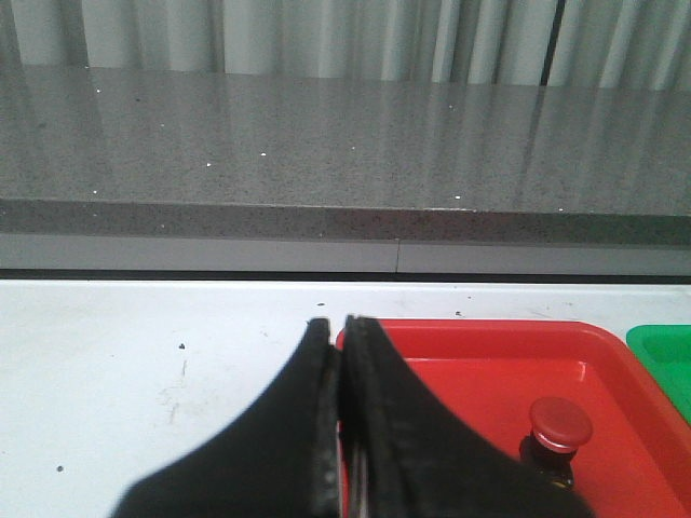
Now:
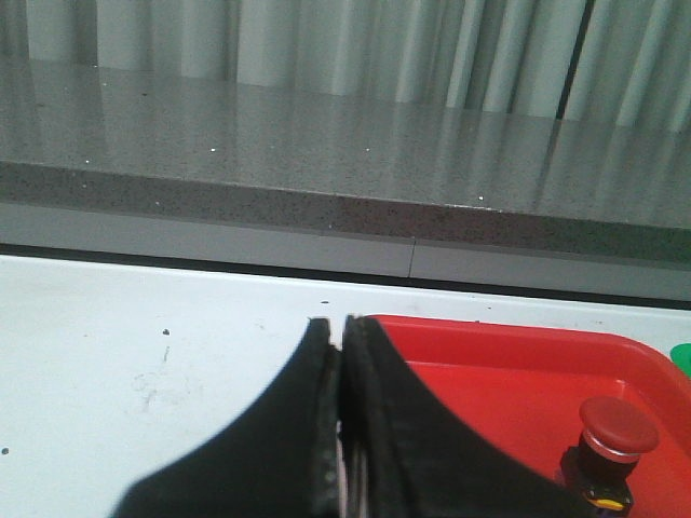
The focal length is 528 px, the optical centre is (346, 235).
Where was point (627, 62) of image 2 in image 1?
[609, 23]
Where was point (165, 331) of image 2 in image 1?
[181, 346]
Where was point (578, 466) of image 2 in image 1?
[532, 455]
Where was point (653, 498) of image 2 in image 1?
[602, 471]
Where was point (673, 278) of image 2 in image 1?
[638, 257]
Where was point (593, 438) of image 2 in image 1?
[540, 435]
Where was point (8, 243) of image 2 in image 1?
[31, 268]
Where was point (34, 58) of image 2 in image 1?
[26, 64]
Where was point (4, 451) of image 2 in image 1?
[59, 469]
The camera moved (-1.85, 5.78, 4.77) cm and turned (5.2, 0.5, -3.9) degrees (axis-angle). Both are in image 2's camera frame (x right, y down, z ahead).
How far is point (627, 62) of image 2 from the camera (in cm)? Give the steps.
In image 1: (609, 23)
Lens distortion: small
With the camera's turn undone = (609, 23) rotated by (-5.2, -0.5, 3.9) degrees = (607, 95)
Shift in y = 95 - 62 = 33 px
Pixels from centre = 95 - 235 = -140 px
Depth = (focal length × move down - pixels from centre × move ahead) / shift = (528 × 5.78 - (-140) × 4.77) / 33 = (3051.84 - (-667.8)) / 33 = 3719.64 / 33 = 112.7 cm
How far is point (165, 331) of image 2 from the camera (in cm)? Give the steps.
In image 1: (181, 346)
Lens distortion: small
With the camera's turn undone = (181, 346) rotated by (-5.2, -0.5, 3.9) degrees = (163, 385)
Shift in y = 385 - 331 = 54 px
Pixels from centre = 385 - 235 = 150 px
Depth = (focal length × move down - pixels from centre × move ahead) / shift = (528 × 5.78 - 150 × 4.77) / 54 = (3051.84 - 715.5) / 54 = 2336.34 / 54 = 43.3 cm
